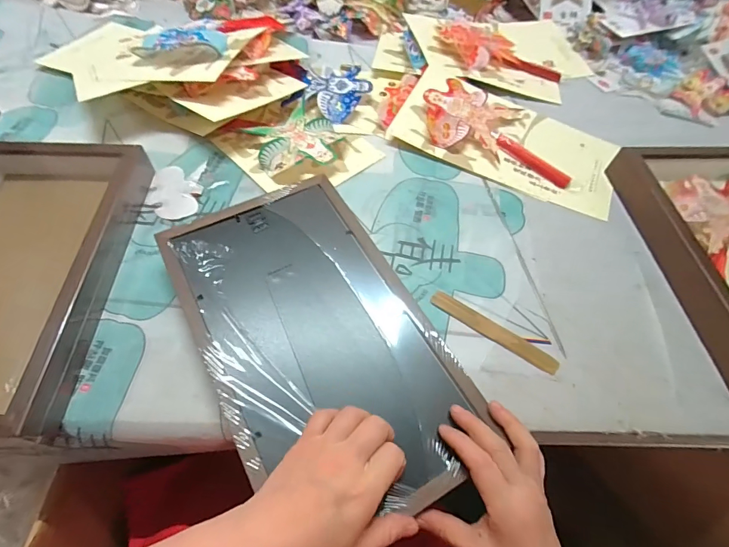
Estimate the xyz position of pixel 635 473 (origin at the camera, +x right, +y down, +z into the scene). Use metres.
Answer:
(0.369, 0.273, 0.528)

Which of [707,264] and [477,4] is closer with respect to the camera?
[707,264]

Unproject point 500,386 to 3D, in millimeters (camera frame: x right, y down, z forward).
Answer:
(135, 113, 388)

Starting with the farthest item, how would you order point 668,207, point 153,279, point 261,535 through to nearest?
point 668,207
point 153,279
point 261,535

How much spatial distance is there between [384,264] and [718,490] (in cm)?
48.4

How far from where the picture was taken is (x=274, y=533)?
9.29 inches

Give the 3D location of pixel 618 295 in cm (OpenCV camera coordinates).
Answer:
(29.3, 2.6, 45.6)

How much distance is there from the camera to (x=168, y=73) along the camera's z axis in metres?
0.534

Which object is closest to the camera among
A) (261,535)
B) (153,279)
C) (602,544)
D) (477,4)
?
(261,535)

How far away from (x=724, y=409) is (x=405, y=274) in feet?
1.135

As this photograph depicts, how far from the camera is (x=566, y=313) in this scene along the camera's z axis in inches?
17.40

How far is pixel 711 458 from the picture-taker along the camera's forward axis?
46.0 centimetres

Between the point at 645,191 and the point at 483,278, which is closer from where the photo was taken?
the point at 483,278

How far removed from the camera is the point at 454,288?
1.481 ft

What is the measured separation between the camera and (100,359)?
0.384 m

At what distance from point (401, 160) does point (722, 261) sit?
0.418 metres

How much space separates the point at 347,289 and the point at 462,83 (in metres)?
0.438

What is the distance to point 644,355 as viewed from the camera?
1.367 feet

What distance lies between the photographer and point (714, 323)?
0.420 meters

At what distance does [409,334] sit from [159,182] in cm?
39.3

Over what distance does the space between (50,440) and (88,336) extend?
9.9cm

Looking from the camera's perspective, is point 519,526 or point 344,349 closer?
point 519,526

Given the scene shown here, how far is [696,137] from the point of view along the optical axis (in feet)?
2.192
